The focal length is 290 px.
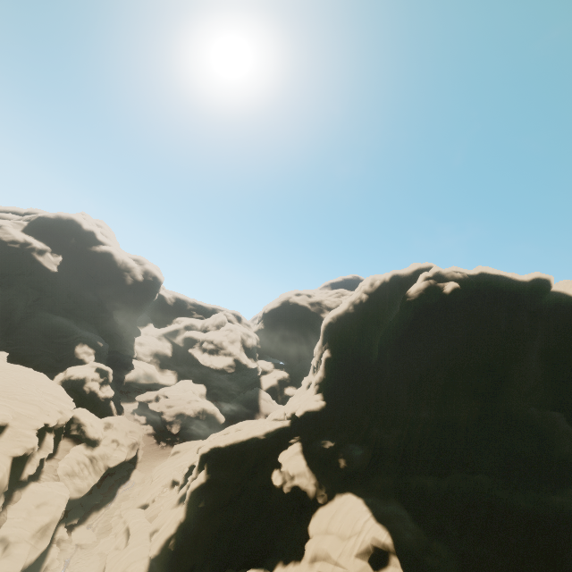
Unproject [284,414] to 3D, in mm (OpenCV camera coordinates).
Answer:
(-174, 16620, 37062)

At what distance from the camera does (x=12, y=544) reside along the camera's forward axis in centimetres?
2595

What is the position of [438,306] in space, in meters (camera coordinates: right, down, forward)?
(15.39, 2.03, 28.89)

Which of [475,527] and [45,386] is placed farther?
[45,386]

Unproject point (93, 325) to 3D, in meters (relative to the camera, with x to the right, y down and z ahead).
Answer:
(-44.28, 9.14, 65.75)

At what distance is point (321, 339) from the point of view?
37406 millimetres

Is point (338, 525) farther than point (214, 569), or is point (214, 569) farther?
point (214, 569)

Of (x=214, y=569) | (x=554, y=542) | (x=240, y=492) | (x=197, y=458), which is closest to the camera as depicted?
(x=554, y=542)

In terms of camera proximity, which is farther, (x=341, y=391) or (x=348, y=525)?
(x=341, y=391)

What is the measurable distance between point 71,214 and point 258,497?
77251mm

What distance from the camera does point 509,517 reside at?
2295 centimetres

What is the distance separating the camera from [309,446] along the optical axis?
29.4 metres

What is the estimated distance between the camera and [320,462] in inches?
1113

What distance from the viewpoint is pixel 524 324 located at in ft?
97.3

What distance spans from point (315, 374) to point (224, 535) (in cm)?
1961

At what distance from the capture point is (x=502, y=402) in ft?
88.8

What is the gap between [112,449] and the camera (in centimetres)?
4328

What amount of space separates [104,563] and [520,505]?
40782 millimetres

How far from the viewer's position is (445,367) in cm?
2923

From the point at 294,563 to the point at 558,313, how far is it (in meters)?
35.3

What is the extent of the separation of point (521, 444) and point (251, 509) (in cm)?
2617

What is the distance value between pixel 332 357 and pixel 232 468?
15.8 meters

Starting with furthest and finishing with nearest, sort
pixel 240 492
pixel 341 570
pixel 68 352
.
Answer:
pixel 68 352, pixel 240 492, pixel 341 570
